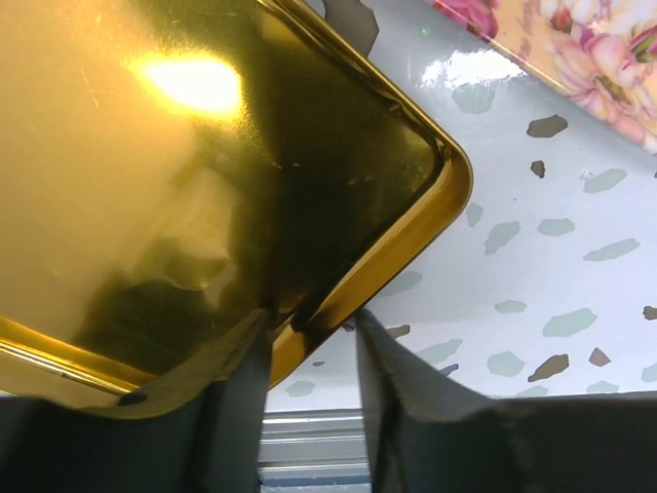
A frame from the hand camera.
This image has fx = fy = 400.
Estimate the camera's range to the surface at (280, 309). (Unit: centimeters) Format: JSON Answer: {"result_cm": 14.6}
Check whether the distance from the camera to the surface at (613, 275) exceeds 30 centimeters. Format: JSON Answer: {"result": false}
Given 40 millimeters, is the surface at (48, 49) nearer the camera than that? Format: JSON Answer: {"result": false}
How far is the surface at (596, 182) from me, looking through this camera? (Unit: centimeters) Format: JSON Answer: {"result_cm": 11.7}
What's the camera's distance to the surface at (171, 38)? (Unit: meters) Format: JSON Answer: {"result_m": 0.092}
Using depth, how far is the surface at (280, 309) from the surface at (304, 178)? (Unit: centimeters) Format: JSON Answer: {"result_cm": 5.4}
